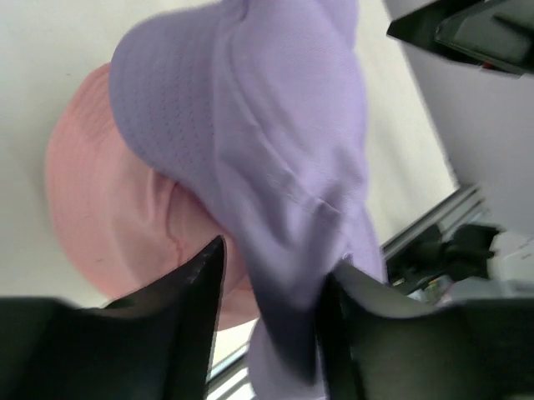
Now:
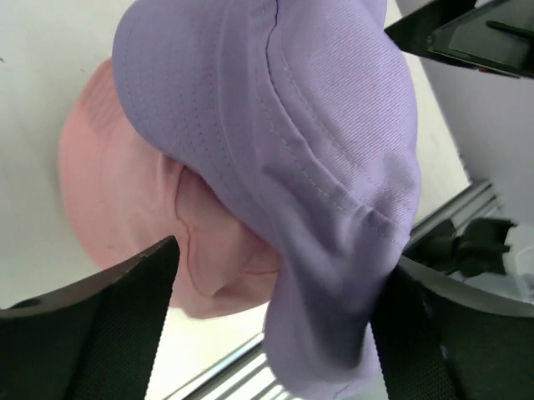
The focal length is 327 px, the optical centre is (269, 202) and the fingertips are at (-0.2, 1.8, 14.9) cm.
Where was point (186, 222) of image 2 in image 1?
[177, 239]
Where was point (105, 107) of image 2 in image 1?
[95, 118]
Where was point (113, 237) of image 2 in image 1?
[103, 250]
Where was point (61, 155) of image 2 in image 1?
[48, 164]
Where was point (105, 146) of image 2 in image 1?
[94, 157]
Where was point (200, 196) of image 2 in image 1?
[192, 214]
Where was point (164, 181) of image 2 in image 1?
[155, 198]
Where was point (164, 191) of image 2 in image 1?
[155, 208]
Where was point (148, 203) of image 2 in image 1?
[138, 218]
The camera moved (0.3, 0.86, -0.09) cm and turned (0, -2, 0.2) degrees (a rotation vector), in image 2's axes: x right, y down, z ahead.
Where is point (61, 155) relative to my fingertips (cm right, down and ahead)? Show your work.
In image 1: (48, 164)
Lens distortion: small
Without the rotation = (48, 164) rotated by (0, 2, -0.2) degrees = (64, 166)
Shift in y = 166 − 155 = 11 px
Pixels from centre = 166 − 202 = -36 px
Depth = (focal length × move down − pixels from centre × move ahead) / shift = (327 × 0.86 − (-36) × (-0.09)) / 11 = (281.22 − 3.24) / 11 = 277.98 / 11 = 25.3 cm
Right of the camera ≈ -16.3 cm
Down from the camera ≈ -3.7 cm
From the fingertips = (right, down, depth) − fingertips = (-16.3, -3.7, 25.3) − (-0.2, 1.8, 14.9) = (-16.1, -5.5, 10.4) cm
Would closing now pinch that exact spot? no
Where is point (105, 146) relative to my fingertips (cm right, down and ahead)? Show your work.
In image 1: (94, 157)
Lens distortion: small, but the shift is too small to rely on once the turn is undone
Depth by eye ≈ 22.5 cm
Right of the camera = (x − centre x) × depth / focal length = (105 − 269) × 22.5 / 327 = -11.3 cm
Down from the camera = (y − centre y) × depth / focal length = (146 − 202) × 22.5 / 327 = -3.9 cm
From the fingertips = (right, down, depth) − fingertips = (-11.3, -3.9, 22.5) − (-0.2, 1.8, 14.9) = (-11.1, -5.7, 7.6) cm
Would closing now pinch that exact spot? no
